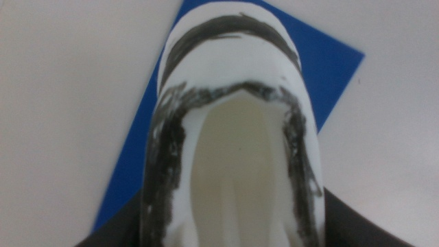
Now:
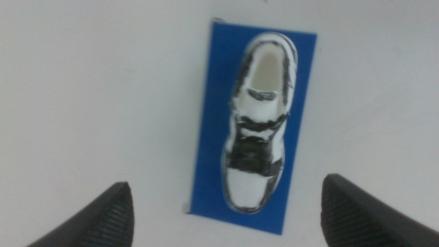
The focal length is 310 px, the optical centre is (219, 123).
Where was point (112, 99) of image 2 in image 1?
out of view
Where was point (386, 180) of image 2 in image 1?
out of view
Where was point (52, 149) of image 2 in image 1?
out of view
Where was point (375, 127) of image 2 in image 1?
[380, 205]
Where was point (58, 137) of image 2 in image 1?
out of view
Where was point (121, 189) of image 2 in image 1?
on the gripper
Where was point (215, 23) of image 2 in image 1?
out of view
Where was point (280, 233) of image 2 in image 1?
out of view
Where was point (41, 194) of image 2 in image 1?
out of view
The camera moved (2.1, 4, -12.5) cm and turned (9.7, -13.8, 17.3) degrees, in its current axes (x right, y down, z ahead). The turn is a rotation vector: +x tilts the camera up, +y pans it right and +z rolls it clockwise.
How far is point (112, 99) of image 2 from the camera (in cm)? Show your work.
Same point in image 1: out of view, so can't triangulate
Depth ~ 34.0 cm
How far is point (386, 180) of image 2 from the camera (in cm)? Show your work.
Same point in image 1: out of view, so can't triangulate
Depth ~ 28.8 cm
